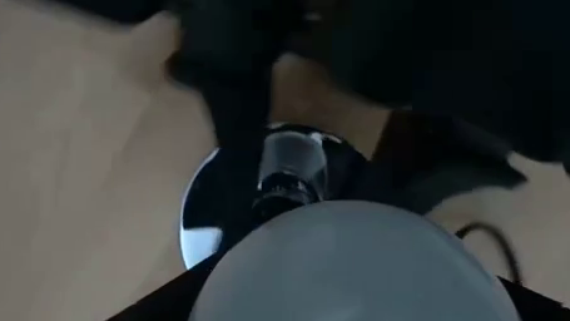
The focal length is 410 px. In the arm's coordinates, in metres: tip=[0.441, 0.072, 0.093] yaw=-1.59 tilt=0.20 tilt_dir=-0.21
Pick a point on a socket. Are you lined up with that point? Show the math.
Socket: pixel (287, 189)
Where the gripper would land: (332, 266)
Offset right in the picture ≈ -0.011 m
Offset up in the picture ≈ 0.011 m
Picture right, in the arm's axes = (cos(yaw), sin(yaw)) = (cos(-1.59), sin(-1.59)) = (-0.019, -1.000)
Picture up, in the arm's axes = (-sin(yaw), cos(yaw)) = (1.000, -0.019)
Move = offset right * picture right + offset up * picture up = -0.011 * (-0.019, -1.000) + 0.011 * (1.000, -0.019) = (0.011, 0.011) m
Goal = tip + move = (0.441, 0.072) + (0.011, 0.011) = (0.452, 0.083) m
Length of the move = sqrt(0.011^2 + 0.011^2) = 0.016 m
Lined up (within 0.02 m)? 0.016 < 0.02, so yes
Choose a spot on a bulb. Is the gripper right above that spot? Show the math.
Bulb: pixel (355, 315)
Where the gripper would land: (332, 266)
Offset right in the picture ≈ -0.003 m
Offset up in the picture ≈ 0.007 m (measured in the arm's xy plane; from this camera angle, the point appears below the landing spot)
Picture right, in the arm's axes = (cos(yaw), sin(yaw)) = (cos(-1.59), sin(-1.59)) = (-0.019, -1.000)
Picture up, in the arm's axes = (-sin(yaw), cos(yaw)) = (1.000, -0.019)
Move = offset right * picture right + offset up * picture up = -0.003 * (-0.019, -1.000) + 0.007 * (1.000, -0.019) = (0.007, 0.003) m
Goal = tip + move = (0.441, 0.072) + (0.007, 0.003) = (0.448, 0.075) m
Length of the move = sqrt(0.007^2 + 0.003^2) = 0.008 m
Lined up (within 0.02 m)? 0.008 < 0.02, so yes
